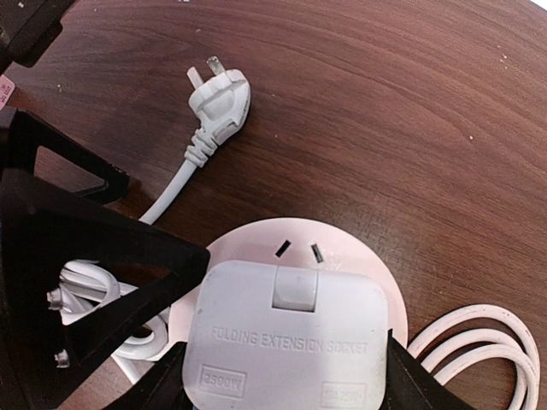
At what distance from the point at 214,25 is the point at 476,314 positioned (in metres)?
0.26

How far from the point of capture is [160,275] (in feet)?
0.49

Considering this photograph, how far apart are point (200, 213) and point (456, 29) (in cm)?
23.8

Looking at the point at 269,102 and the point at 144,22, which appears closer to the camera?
the point at 269,102

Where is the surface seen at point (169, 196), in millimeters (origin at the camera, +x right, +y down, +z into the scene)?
(-59, -4, 152)

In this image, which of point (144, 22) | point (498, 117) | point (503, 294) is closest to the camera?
point (503, 294)

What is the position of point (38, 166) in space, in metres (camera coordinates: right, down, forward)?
(-0.197, -0.030, 0.181)

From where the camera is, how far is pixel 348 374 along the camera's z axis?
0.08 meters

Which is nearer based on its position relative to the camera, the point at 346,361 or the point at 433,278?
the point at 346,361

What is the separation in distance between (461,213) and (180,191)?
0.16 m

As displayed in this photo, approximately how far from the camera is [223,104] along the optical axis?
145 mm

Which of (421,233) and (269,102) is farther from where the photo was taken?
(269,102)

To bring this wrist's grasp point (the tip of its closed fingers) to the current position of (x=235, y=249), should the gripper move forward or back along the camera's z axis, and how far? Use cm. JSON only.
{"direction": "forward", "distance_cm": 2.4}

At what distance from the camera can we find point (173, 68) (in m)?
0.19

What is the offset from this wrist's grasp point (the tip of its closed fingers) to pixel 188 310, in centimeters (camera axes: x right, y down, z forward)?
(-4.0, -0.8, 2.4)

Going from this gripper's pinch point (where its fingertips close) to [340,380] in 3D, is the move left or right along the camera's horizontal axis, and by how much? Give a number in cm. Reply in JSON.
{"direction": "right", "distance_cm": 1.8}

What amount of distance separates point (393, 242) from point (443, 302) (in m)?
0.04

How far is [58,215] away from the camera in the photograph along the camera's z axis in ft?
0.15

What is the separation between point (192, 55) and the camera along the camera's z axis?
0.19 metres

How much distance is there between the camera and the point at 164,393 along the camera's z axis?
0.07m

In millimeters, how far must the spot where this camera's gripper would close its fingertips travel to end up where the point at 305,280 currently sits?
30

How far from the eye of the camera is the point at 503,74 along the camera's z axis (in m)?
0.16

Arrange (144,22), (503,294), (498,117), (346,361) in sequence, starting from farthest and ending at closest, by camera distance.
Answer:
(144,22), (498,117), (503,294), (346,361)

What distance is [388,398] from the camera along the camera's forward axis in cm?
7.5

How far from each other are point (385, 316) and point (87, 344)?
9.5 cm

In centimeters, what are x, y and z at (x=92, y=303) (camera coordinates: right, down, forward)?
(-10.9, 5.9, 14.0)

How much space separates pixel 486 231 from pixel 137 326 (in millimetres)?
176
